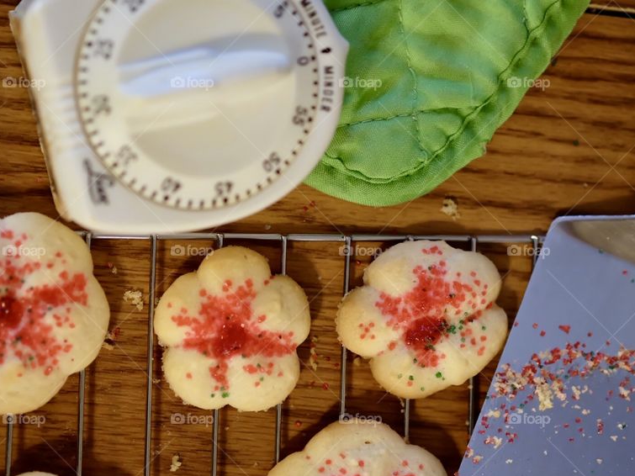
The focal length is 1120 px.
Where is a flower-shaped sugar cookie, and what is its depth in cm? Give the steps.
Location: (425, 318)
Opposite edges: (346, 346), (500, 286)
Size in the image = √((500 - 346)² + (346 - 286)²) = 165 px
True size ≈ 4.1 cm
Distance from the camera = focal length × true size / size in the image = 1120 × 4.1 / 165 = 27.8 cm
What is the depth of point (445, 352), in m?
0.277
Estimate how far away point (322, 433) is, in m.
0.280
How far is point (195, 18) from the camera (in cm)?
22.2
